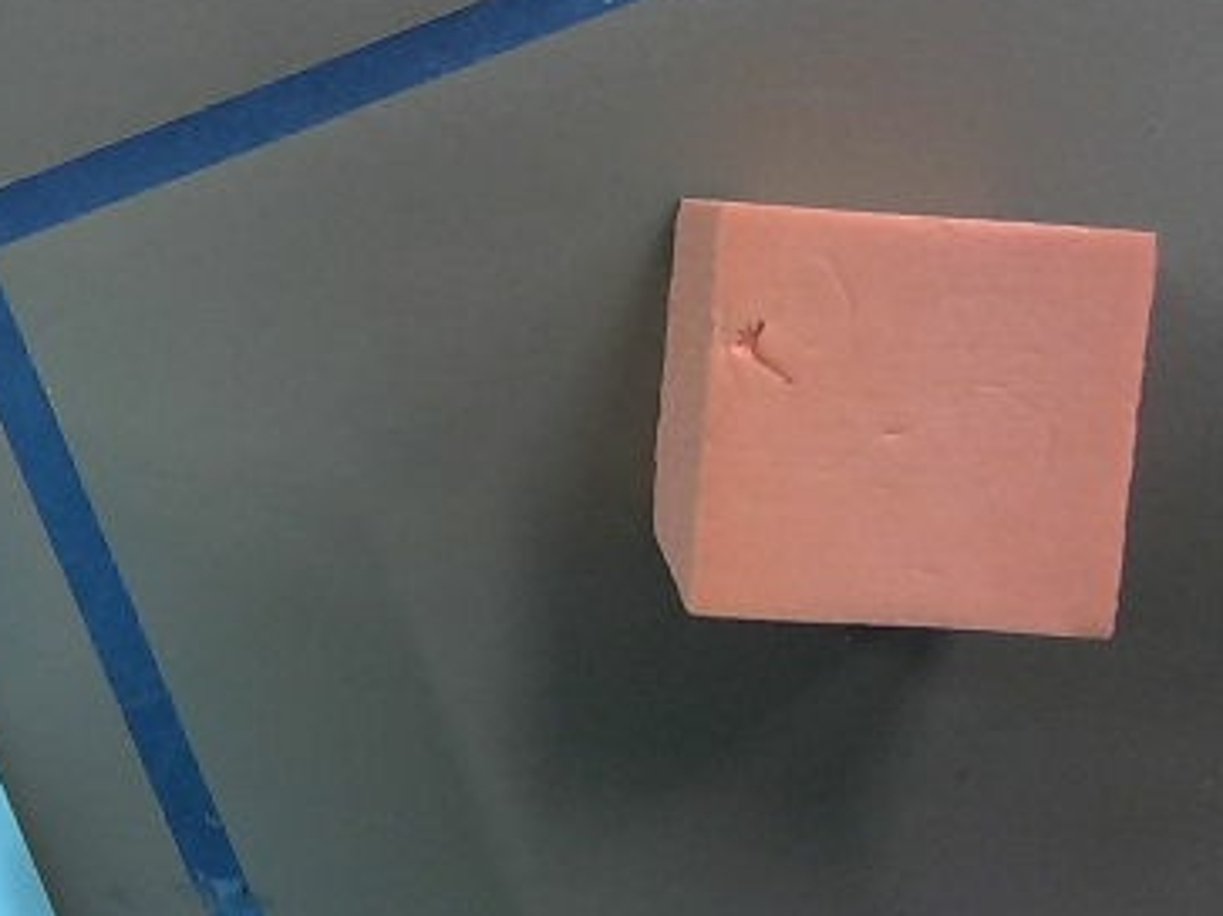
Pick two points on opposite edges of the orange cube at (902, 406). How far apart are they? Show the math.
Real size ~ 6.0 cm
Endpoints: (887, 624), (916, 218)
Size in the image = sqrt((916 - 887)**2 + (624 - 218)**2) = 407 px
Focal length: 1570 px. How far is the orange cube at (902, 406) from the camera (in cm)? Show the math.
Distance = focal length * real size / size in the image = 1570 * 6.0 / 407 = 23.1 cm
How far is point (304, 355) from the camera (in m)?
0.289
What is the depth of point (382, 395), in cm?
28.9
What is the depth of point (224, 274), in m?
0.287
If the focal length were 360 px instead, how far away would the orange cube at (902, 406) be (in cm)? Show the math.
Distance = focal length * real size / size in the image = 360 * 6.0 / 407 = 5.3 cm
